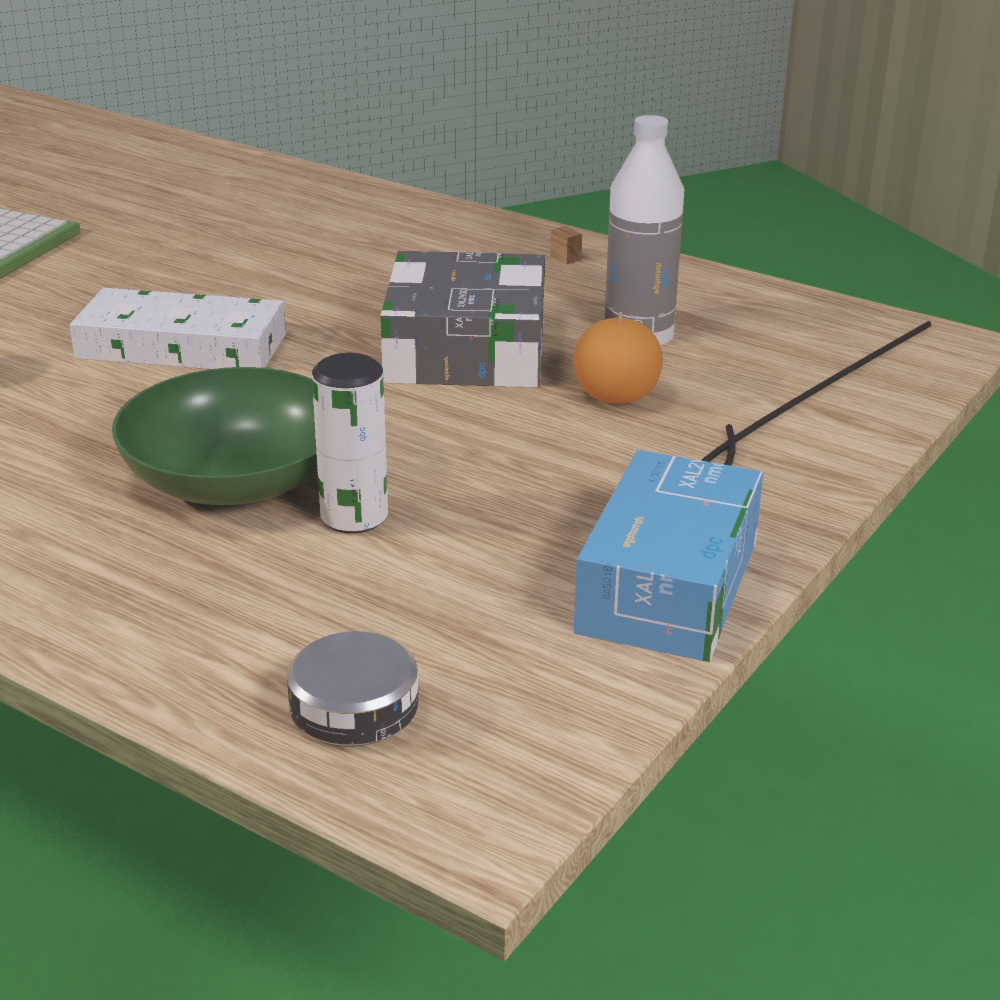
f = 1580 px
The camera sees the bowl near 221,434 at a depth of 1.34 m.
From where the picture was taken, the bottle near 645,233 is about 1.45 m away.
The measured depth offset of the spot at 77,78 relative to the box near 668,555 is 2.48 m.
